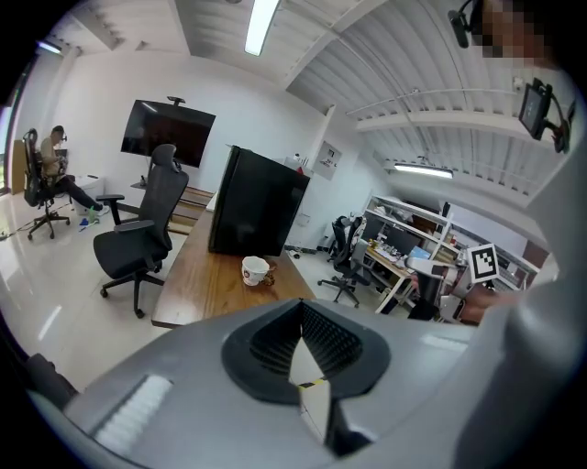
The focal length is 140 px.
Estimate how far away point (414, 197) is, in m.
3.528
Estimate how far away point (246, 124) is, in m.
1.673
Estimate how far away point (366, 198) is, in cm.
325.2
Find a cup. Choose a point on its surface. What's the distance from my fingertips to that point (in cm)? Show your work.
Where the fingertips would meet: at (305, 296), depth ≈ 11.0 cm
Cup: at (251, 274), depth ≈ 46.8 cm
Forward = object depth - fingertip depth = 46.8 - 11.0 = 35.8 cm
Right of the fingertips ≈ -16.5 cm
Down from the fingertips ≈ 9.5 cm
Distance = sqrt(forward^2 + right^2 + down^2) = sqrt(35.8^2 + (-16.5)^2 + 9.5^2) = 40.5 cm
